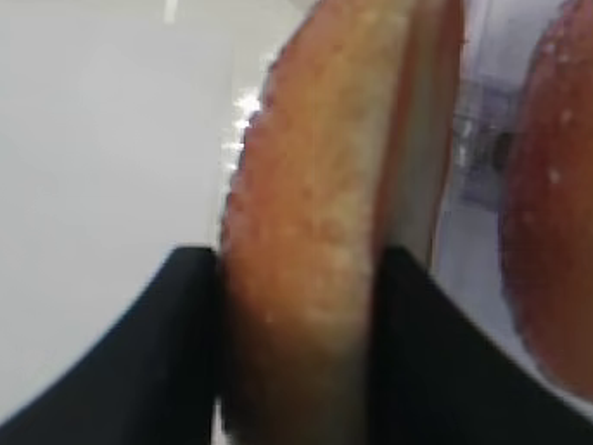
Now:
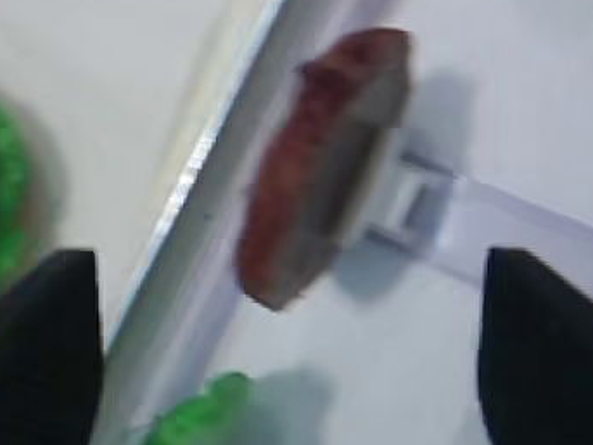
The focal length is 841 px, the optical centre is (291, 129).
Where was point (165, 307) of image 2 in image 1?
out of view
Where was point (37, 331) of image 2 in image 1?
on the gripper
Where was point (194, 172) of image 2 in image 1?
out of view
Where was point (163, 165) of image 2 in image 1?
out of view
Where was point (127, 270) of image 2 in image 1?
out of view
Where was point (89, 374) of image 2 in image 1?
on the gripper
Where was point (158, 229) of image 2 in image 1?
out of view
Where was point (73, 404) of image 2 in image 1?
on the gripper
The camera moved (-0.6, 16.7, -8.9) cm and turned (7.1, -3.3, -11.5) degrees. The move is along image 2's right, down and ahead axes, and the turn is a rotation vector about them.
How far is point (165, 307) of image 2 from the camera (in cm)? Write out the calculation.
Same point in image 1: out of view, so can't triangulate
Estimated depth ≈ 31.9 cm
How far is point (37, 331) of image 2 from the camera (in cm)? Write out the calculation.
Same point in image 1: it moves with the camera, so can't triangulate
Estimated depth ≈ 9.5 cm
